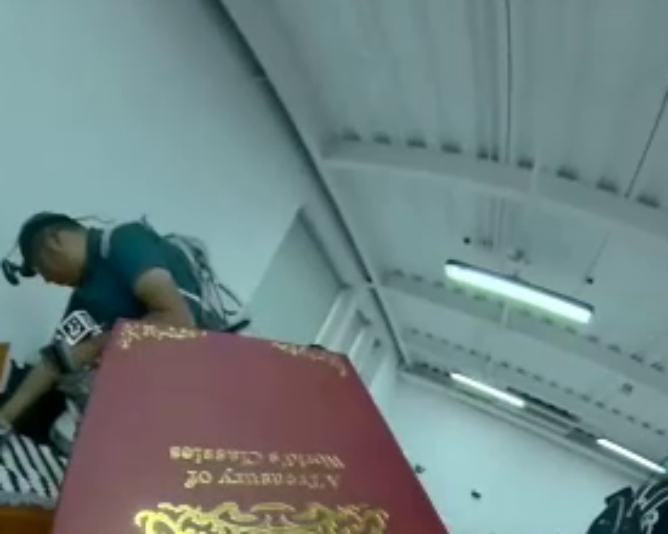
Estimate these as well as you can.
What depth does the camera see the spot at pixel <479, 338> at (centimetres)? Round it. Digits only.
459
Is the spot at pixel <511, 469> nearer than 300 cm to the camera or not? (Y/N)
N
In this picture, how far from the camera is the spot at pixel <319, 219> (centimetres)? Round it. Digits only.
336
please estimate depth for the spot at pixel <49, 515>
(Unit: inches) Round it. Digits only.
34
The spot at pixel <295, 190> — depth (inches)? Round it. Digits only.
117
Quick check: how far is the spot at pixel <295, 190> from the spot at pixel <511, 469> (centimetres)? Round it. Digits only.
466
